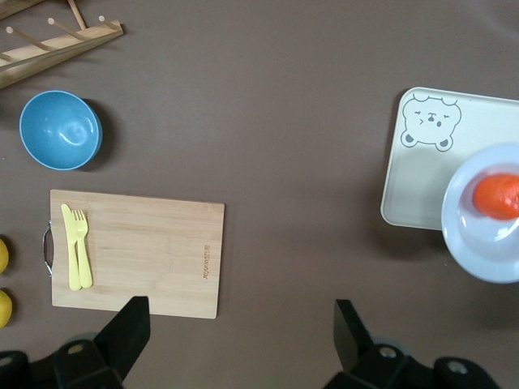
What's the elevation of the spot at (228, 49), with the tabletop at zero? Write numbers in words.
Zero centimetres.
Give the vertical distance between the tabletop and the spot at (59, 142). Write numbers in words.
Two centimetres.
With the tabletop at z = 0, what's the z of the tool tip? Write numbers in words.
Forty-five centimetres.
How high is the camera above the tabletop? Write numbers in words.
Sixty-one centimetres.
